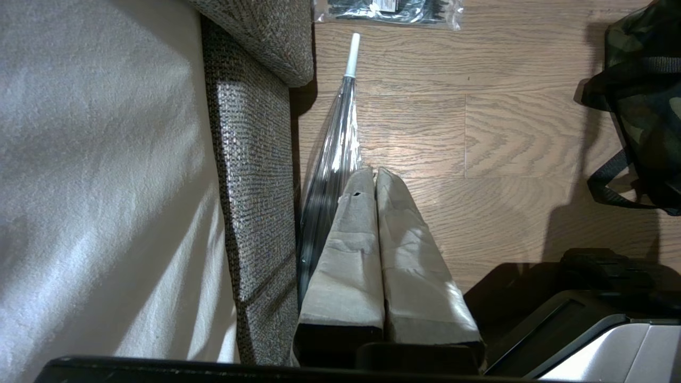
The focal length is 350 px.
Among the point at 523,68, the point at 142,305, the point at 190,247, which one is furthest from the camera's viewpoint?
the point at 523,68

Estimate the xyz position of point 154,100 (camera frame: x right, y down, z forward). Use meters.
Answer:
(-0.087, -0.047, 0.165)

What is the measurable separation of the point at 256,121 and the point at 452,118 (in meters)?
0.358

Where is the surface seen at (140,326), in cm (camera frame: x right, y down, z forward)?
(-8.4, 5.5, 14.8)

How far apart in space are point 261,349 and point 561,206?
0.499 m

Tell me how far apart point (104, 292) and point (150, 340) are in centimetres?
3.9

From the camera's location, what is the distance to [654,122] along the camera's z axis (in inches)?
17.98

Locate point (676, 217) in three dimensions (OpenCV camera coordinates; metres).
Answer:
(0.529, 0.030, 0.534)

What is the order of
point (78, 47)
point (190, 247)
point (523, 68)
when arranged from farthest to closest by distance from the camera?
1. point (523, 68)
2. point (190, 247)
3. point (78, 47)

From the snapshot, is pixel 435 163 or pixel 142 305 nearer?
pixel 142 305

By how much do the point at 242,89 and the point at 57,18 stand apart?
5.99 inches

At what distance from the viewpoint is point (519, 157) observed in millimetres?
538

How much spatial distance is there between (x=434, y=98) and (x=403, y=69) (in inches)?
2.60

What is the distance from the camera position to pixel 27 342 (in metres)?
0.095

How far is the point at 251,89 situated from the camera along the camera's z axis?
0.277 m

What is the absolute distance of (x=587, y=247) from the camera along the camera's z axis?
546mm

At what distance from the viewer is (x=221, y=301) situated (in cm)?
22.6

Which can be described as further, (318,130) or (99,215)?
(318,130)

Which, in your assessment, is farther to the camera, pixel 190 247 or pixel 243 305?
pixel 243 305

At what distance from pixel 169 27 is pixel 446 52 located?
45.5cm

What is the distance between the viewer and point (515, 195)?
544 mm

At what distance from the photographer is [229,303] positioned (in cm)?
23.7

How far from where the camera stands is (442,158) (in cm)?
54.6
